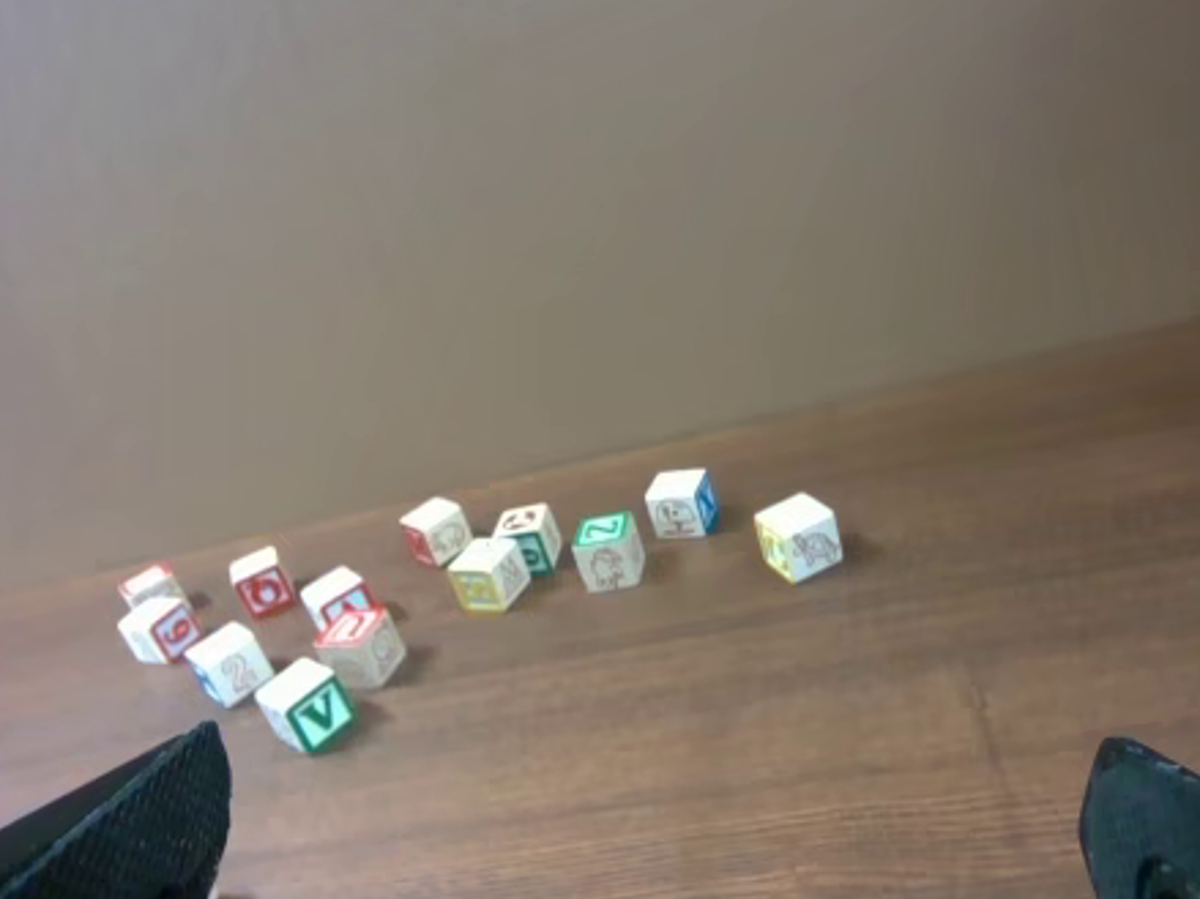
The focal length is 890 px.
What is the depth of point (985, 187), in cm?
56.1
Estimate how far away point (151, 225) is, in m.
0.586
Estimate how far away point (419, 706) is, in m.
0.433
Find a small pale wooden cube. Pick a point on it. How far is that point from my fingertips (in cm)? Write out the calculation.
Where the fingertips would meet: at (654, 779), depth ≈ 9.5 cm
Small pale wooden cube: at (230, 662), depth ≈ 47.4 cm
Ahead = object depth - fingertip depth = 47.4 - 9.5 = 37.9 cm
Right of the fingertips ≈ -22.8 cm
Down from the fingertips ≈ 7.8 cm
Total distance = sqrt(ahead^2 + right^2 + down^2) = sqrt(37.9^2 + (-22.8)^2 + 7.8^2) = 44.9 cm
